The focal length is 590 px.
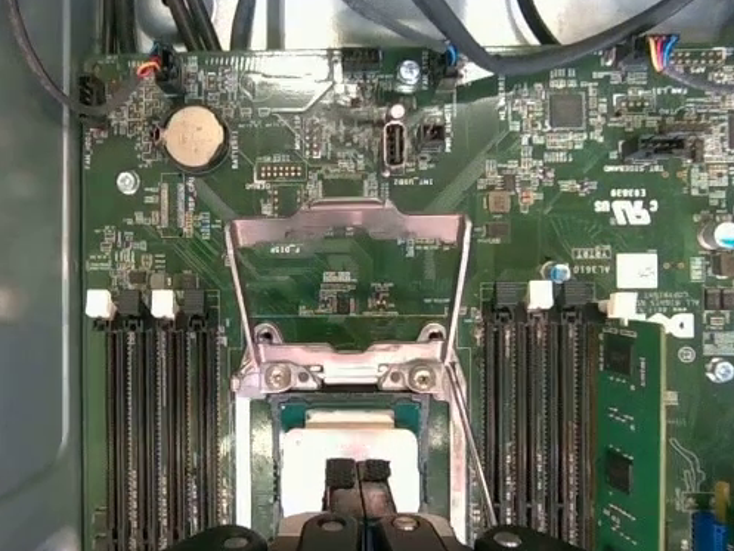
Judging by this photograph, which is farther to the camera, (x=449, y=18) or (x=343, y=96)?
(x=343, y=96)

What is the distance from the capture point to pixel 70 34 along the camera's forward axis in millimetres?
184

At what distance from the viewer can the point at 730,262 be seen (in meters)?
0.20

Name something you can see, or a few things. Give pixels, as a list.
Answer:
- cover (349, 214)

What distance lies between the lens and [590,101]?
0.647ft

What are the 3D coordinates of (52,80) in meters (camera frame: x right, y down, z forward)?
(-0.099, -0.061, 0.175)

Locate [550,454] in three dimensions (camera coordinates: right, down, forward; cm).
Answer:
(5.9, 5.8, 19.4)

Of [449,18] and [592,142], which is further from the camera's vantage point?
[592,142]

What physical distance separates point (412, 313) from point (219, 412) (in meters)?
0.07

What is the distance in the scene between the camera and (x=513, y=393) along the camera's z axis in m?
0.19

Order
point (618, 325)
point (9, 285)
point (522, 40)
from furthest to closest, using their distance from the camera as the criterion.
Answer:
1. point (522, 40)
2. point (618, 325)
3. point (9, 285)

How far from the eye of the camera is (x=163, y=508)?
0.627 feet

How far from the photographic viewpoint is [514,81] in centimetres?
19.6

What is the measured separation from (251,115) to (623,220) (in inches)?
5.02

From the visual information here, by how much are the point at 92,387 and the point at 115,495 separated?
37mm

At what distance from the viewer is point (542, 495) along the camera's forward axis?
19.5 centimetres

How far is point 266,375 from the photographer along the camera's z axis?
0.19m

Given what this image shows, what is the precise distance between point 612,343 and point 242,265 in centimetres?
11.8
